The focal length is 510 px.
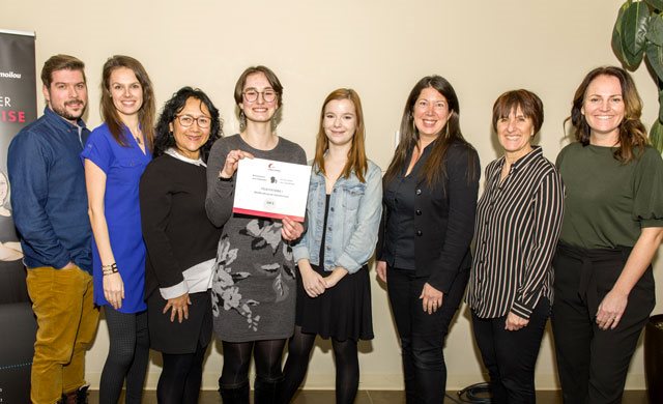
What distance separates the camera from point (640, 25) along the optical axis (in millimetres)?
2943

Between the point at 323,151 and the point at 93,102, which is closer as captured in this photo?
the point at 323,151

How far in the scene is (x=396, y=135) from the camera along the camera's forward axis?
130 inches

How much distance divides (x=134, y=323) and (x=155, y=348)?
0.27m

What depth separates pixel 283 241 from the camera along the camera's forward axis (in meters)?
2.27

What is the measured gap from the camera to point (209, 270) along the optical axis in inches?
88.1

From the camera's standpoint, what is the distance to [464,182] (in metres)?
2.29

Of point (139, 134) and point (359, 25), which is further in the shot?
point (359, 25)

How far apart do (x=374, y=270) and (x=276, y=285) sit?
1.28 meters

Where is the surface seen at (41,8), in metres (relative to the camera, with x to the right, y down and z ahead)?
(-1.75, -1.17, 3.09)

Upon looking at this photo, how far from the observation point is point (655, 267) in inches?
135

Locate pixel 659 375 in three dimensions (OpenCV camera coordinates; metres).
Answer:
(1.85, 0.98, 2.88)

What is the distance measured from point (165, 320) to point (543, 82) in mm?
2707

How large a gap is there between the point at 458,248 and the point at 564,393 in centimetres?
91

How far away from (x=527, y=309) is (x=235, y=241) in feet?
4.12

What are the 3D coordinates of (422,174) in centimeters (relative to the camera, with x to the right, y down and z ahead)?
(42, -13, 235)

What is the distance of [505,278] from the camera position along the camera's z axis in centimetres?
219

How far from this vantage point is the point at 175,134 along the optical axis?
2.28 metres

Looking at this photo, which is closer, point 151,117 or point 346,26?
point 151,117

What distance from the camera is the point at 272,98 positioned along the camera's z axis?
7.54 ft

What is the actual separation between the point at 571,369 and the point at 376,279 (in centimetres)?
134
